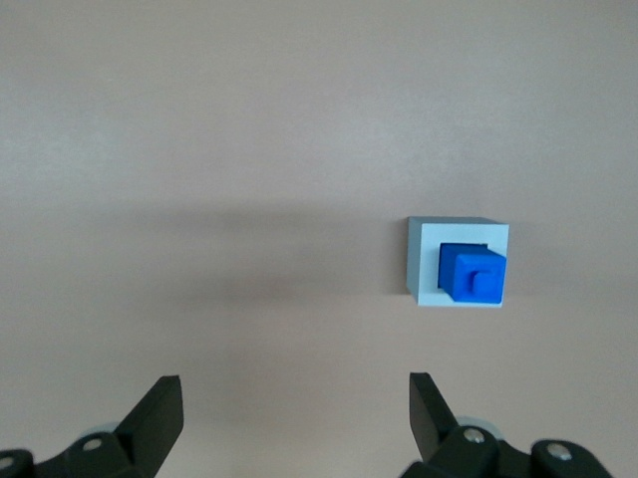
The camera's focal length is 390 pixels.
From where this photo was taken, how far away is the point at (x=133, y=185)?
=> 493 millimetres
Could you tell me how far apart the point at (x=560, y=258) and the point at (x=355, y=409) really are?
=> 335 millimetres
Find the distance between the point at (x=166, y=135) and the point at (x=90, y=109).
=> 103 millimetres
